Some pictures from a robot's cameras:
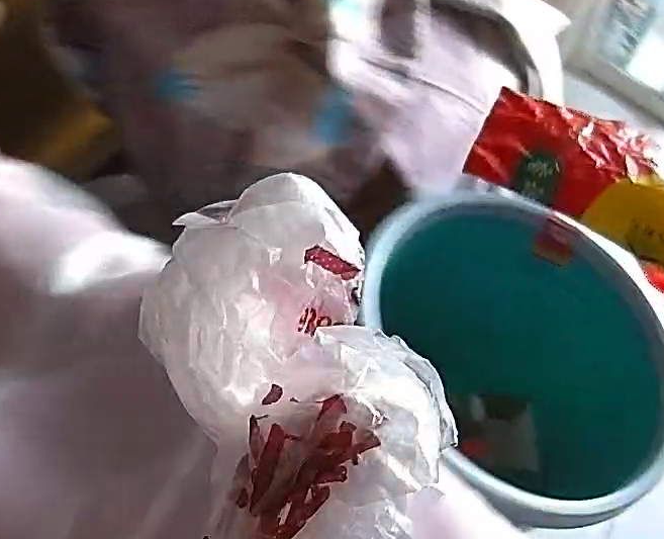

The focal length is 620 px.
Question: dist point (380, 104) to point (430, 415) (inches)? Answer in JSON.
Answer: {"answer_in": 12.1}

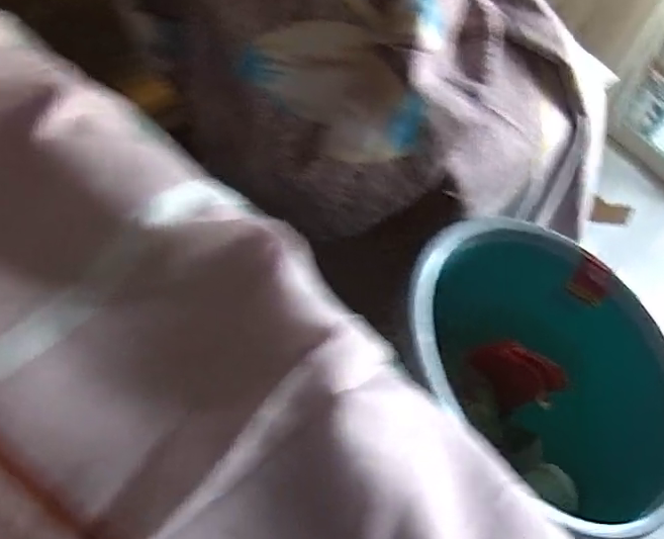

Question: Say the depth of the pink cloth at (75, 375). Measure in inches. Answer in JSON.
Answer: {"answer_in": 7.6}

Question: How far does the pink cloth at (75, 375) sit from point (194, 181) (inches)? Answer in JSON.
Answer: {"answer_in": 3.7}

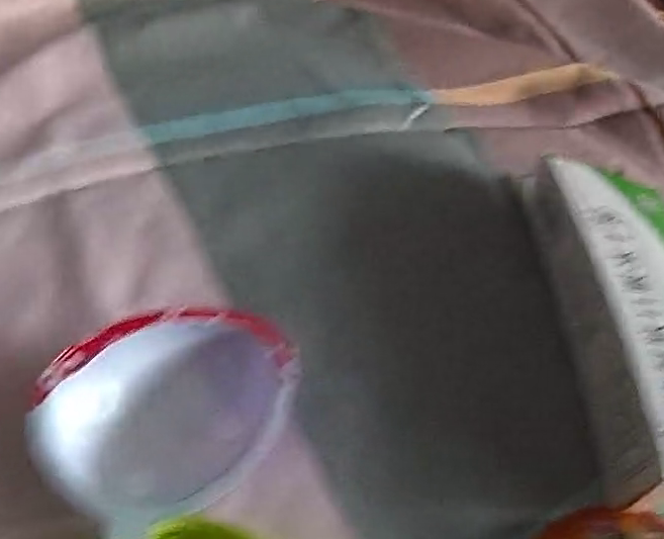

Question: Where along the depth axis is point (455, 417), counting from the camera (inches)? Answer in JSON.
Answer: {"answer_in": 7.4}

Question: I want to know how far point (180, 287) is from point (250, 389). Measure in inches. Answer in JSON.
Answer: {"answer_in": 2.1}

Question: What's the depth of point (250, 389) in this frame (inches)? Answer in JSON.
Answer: {"answer_in": 6.3}

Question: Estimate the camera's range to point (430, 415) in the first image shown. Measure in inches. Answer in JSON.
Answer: {"answer_in": 4.5}

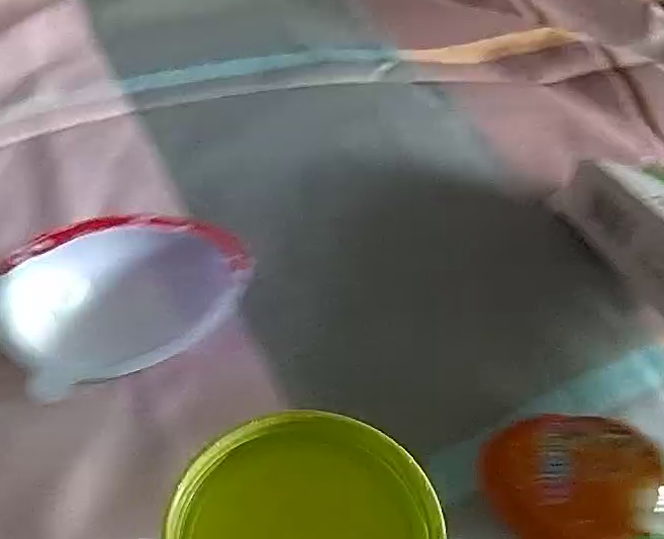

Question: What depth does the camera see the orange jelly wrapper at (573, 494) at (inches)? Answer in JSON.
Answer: {"answer_in": 6.0}

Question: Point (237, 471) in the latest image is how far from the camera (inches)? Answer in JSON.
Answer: {"answer_in": 4.7}

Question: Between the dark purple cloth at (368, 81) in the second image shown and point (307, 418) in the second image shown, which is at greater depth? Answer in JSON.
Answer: {"answer": "dark purple cloth at (368, 81) in the second image shown"}

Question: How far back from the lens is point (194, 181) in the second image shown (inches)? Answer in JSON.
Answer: {"answer_in": 9.7}

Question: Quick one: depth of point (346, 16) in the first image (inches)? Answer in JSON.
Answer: {"answer_in": 15.3}

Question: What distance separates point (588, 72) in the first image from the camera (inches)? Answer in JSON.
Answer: {"answer_in": 63.6}

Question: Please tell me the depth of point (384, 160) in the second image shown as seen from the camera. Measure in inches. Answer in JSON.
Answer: {"answer_in": 15.3}

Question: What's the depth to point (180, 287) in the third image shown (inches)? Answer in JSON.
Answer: {"answer_in": 7.8}

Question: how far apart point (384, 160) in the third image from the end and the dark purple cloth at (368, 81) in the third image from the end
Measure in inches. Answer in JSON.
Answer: {"answer_in": 2.1}

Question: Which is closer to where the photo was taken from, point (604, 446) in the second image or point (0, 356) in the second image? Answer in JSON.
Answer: {"answer": "point (0, 356) in the second image"}

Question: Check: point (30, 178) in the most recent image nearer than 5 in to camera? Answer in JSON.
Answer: {"answer": false}

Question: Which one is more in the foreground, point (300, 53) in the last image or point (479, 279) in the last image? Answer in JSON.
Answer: {"answer": "point (479, 279) in the last image"}

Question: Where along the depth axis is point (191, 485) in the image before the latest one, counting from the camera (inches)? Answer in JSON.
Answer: {"answer_in": 5.3}

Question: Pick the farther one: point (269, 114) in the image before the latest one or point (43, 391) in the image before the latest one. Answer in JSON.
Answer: {"answer": "point (269, 114) in the image before the latest one"}

